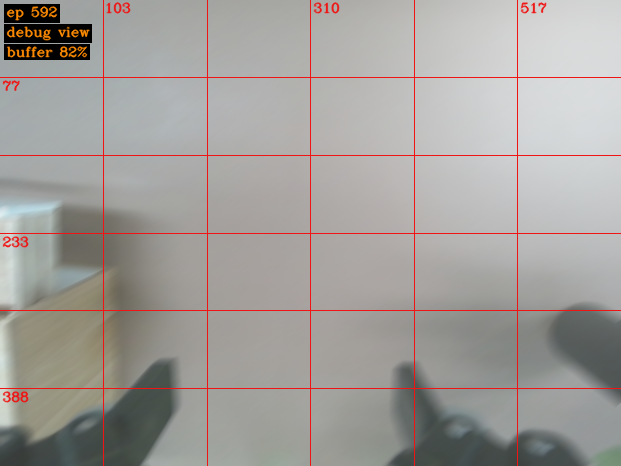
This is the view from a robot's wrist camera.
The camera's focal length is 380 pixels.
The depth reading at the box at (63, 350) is 483 mm.
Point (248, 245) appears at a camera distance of 577 mm.
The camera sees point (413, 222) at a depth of 565 mm.
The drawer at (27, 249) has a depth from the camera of 423 mm.
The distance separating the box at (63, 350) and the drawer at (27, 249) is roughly 147 mm.
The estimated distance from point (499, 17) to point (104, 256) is 674 mm.
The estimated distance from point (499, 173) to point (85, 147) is 612 mm.
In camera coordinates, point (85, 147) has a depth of 553 mm.
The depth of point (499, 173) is 548 mm.
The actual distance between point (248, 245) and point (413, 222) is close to 253 mm.
